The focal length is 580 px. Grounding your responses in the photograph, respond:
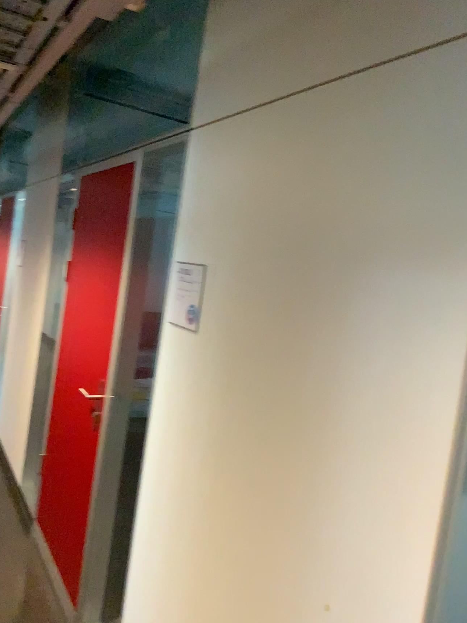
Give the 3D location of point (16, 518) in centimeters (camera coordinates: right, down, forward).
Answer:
(-132, 126, 355)

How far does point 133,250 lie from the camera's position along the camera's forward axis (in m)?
2.45

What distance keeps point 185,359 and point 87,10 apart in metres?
1.01

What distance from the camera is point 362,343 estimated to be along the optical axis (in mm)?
1154

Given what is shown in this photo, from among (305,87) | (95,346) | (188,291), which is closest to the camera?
(305,87)

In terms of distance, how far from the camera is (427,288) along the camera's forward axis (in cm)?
102

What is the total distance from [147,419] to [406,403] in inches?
45.9

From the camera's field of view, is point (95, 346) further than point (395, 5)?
Yes

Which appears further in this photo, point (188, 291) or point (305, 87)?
point (188, 291)

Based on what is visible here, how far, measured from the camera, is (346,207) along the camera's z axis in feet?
3.97

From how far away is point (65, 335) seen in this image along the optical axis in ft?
10.1

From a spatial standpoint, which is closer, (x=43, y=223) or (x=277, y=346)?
(x=277, y=346)

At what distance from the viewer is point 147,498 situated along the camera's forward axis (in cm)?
196

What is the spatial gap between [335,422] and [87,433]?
168cm

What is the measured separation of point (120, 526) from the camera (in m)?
2.42

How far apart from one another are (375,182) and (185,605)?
127 cm

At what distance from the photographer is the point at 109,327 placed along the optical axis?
2464mm

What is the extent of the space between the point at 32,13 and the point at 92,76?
2422 mm

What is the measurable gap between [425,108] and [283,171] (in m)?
0.44

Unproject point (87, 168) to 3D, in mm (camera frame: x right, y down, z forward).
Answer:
(-744, -725, 2924)

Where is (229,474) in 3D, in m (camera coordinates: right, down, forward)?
(-0.01, 0.42, 1.51)

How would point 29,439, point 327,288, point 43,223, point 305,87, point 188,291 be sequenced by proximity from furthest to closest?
1. point 43,223
2. point 29,439
3. point 188,291
4. point 305,87
5. point 327,288

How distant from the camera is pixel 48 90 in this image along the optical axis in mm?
3868
